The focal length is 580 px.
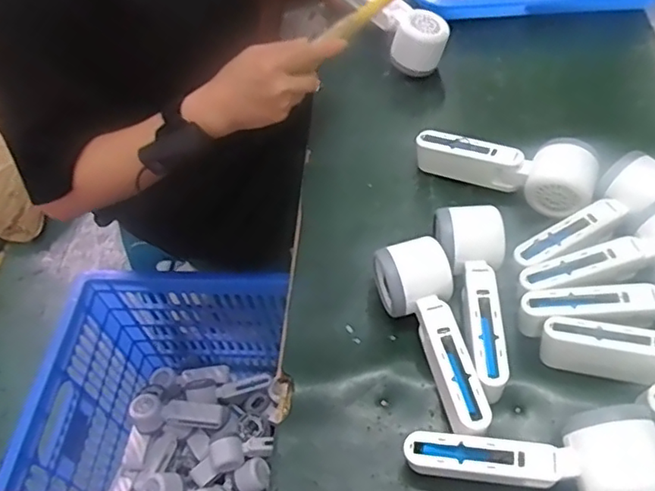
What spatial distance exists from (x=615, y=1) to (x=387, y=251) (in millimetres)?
493

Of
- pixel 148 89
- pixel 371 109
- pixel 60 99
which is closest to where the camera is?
pixel 371 109

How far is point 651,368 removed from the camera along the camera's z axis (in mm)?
418

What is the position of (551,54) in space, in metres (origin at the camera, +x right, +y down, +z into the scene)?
(0.265, -0.225, 0.682)

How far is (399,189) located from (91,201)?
32.8cm

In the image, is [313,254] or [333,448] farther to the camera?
[313,254]

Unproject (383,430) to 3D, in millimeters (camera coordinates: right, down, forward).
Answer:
(43, 142, 445)

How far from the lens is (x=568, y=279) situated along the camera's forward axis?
1.515 ft

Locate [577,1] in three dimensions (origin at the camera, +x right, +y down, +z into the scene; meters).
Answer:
(0.310, -0.303, 0.717)

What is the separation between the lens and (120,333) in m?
1.042

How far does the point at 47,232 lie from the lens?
4.795ft

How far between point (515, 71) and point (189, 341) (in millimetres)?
767

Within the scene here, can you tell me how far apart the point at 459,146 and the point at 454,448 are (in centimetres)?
29.0

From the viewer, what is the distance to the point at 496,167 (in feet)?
1.788

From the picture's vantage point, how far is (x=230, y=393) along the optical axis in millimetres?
1134

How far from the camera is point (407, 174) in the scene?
23.39 inches

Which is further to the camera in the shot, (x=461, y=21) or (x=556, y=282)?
(x=461, y=21)

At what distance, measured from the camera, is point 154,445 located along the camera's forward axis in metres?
1.071

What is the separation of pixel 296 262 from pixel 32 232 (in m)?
1.157

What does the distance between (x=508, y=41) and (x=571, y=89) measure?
0.344 feet

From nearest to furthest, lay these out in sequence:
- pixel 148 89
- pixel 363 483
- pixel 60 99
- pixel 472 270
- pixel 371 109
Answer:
pixel 363 483 → pixel 472 270 → pixel 371 109 → pixel 60 99 → pixel 148 89

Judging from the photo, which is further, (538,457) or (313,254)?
(313,254)

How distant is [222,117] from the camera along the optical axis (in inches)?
22.33
